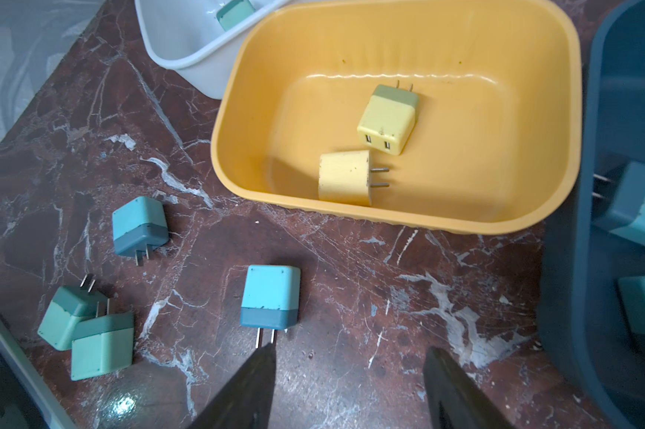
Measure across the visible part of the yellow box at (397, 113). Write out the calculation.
Actual size ≈ 24.5 cm
Opposite edges: (218, 113), (581, 113)
Size in pixels = 581 − 218 = 363 px
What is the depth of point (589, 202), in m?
0.131
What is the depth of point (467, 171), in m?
0.210
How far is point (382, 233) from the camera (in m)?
0.218
